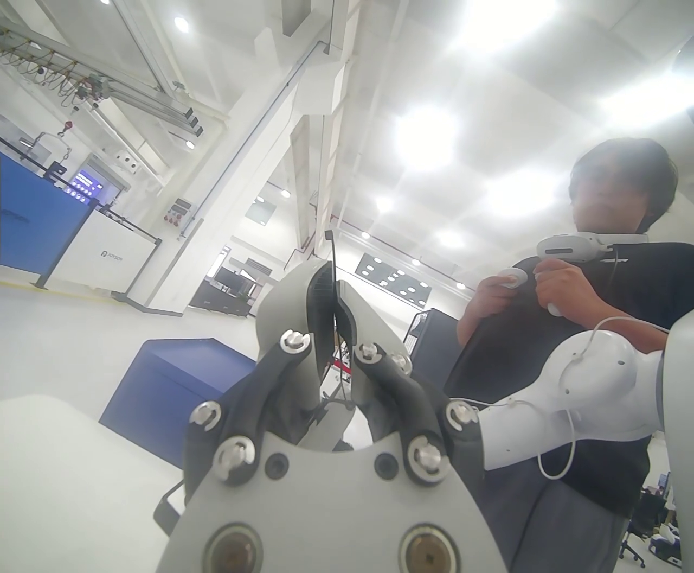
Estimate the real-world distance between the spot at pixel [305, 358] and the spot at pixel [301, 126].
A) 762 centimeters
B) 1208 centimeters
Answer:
A
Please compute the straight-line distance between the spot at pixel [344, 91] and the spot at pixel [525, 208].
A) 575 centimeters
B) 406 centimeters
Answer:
A
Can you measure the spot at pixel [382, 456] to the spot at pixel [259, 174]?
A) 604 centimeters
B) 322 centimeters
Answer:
A
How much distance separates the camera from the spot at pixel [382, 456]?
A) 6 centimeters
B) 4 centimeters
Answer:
A
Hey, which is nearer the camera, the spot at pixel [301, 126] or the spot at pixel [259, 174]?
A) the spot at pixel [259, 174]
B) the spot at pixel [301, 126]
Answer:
A
